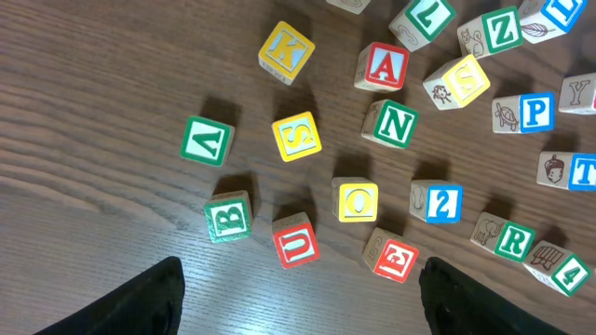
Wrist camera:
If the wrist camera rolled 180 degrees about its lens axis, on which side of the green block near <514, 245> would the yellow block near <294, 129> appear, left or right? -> Right.
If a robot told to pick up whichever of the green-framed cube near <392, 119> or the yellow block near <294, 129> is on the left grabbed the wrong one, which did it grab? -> The green-framed cube.
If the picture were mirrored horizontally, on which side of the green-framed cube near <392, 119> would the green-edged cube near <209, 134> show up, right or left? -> Right.
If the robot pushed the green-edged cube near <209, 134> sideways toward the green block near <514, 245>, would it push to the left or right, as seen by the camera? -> Right.
